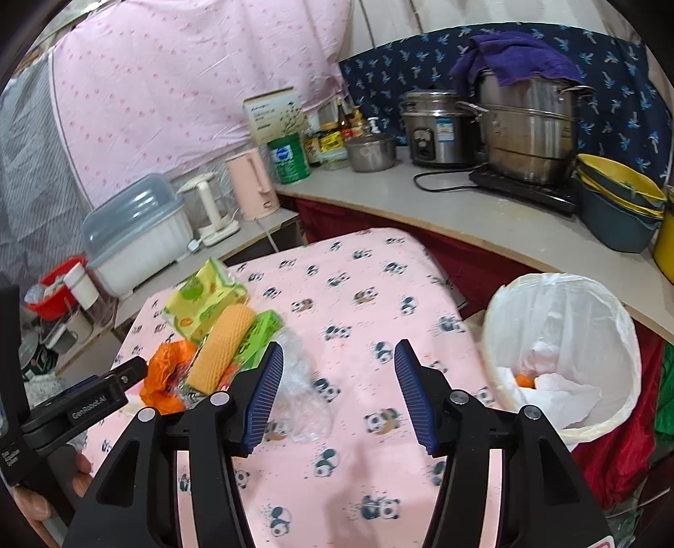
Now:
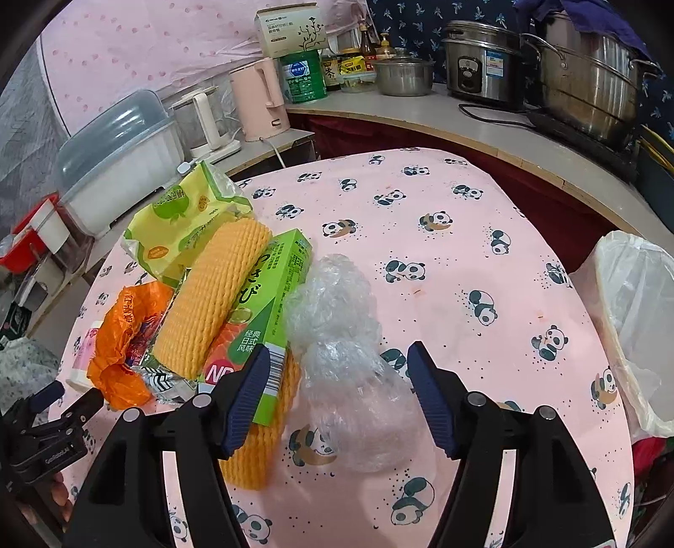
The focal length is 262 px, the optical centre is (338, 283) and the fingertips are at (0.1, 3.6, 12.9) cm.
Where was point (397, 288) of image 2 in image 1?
[330, 343]
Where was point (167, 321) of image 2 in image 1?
[195, 364]
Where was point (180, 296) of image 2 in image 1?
[203, 350]
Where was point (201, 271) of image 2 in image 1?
[215, 335]
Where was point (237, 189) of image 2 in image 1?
[236, 277]
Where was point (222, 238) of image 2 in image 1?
[226, 315]
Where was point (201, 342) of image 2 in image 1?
[217, 374]
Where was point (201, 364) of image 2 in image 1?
[217, 386]
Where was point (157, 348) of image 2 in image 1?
[190, 379]
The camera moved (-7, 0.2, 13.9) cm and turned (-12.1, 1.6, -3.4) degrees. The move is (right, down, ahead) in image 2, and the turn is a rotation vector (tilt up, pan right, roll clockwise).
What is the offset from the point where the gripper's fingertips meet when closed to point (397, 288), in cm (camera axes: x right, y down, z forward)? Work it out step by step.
In image 1: (330, 343)
Lens distortion: small
Without the rotation = (330, 343) rotated by (12.1, -1.6, 3.4) degrees = (321, 286)
Parallax in x = 321 - 397 = -76 px
Pixels from centre = 321 - 338 = -17 px
Depth = (focal length * move right - pixels from centre * move ahead) / parallax = (262 * (-7) - (-17) * 13.9) / (-76) = (-1834 - (-236.3)) / (-76) = -1597.7 / (-76) = 21.0 cm
Right of the camera = (x - centre x) * depth / focal length = (397 - 338) * 21.0 / 262 = 4.7 cm
Down from the camera = (y - centre y) * depth / focal length = (288 - 283) * 21.0 / 262 = 0.4 cm
Offset = (right, down, depth) - fingertips = (4.7, 0.4, 21.0) - (0.1, 3.6, 12.9) = (4.6, -3.2, 8.1) cm
Is that point where the fingertips would close? no
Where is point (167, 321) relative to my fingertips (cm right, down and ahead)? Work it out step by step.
In image 1: (195, 364)
Lens distortion: too large to triangulate
Depth ~ 17.1 cm
Right of the camera ~ -13.4 cm
Down from the camera ~ 2.9 cm
Offset = (right, down, depth) - fingertips = (-13.4, 2.9, 17.1) - (0.1, 3.6, 12.9) = (-13.5, -0.7, 4.2) cm
Is that point where the fingertips would close? no
